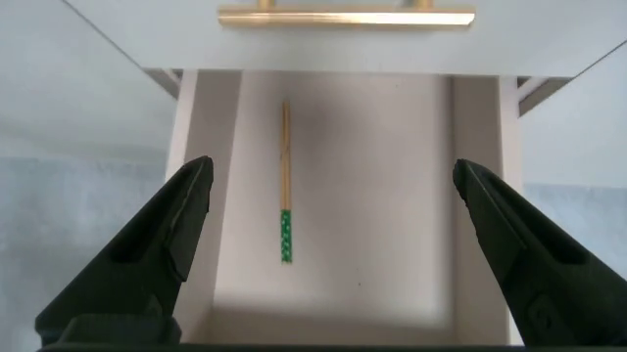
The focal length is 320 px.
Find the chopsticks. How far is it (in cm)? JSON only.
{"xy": [285, 186], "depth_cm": 46.0}
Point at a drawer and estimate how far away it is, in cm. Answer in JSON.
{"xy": [393, 196], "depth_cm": 44.1}
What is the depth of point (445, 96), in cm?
43.6
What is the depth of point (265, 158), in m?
0.465
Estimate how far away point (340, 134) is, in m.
0.455
